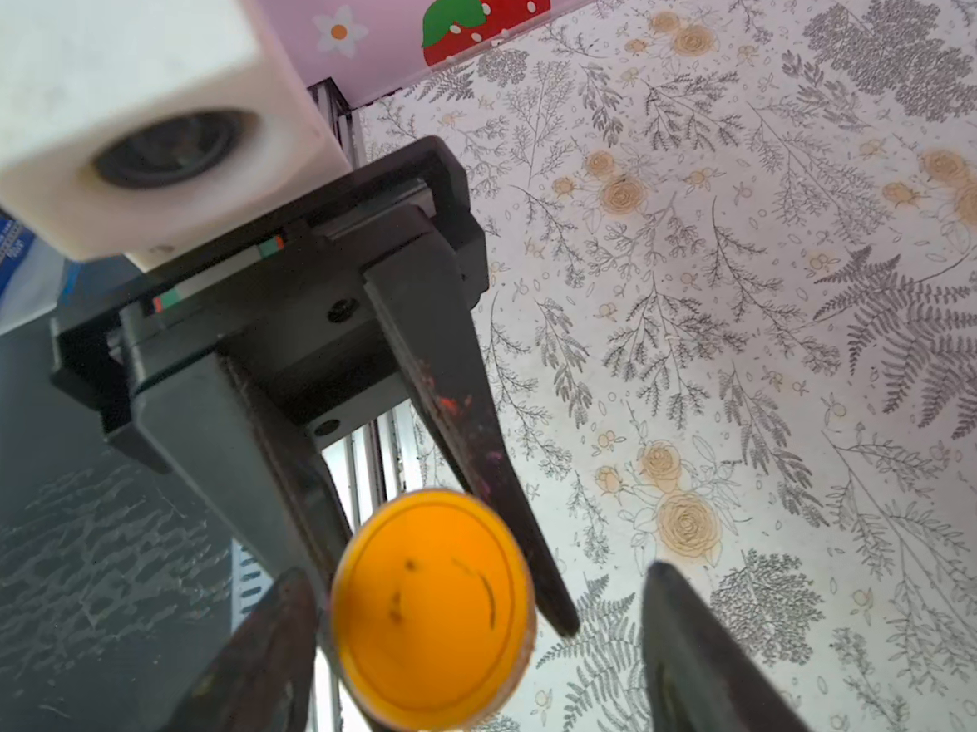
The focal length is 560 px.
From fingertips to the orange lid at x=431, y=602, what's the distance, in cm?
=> 1.5 centimeters
